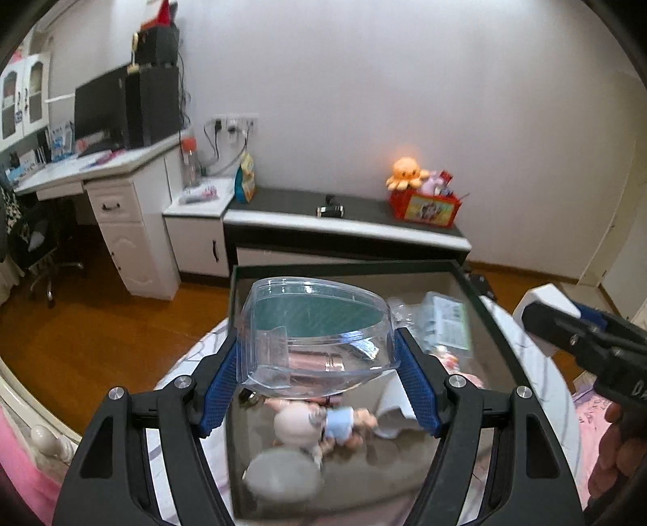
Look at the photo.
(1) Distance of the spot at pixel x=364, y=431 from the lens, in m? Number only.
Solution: 0.182
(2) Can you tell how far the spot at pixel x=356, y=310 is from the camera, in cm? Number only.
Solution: 9.2
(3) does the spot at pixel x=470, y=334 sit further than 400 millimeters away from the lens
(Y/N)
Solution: N
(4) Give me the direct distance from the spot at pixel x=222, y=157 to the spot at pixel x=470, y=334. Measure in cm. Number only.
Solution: 130.0
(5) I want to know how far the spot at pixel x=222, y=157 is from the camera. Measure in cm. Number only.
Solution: 114.9
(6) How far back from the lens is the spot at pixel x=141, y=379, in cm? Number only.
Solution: 77.4
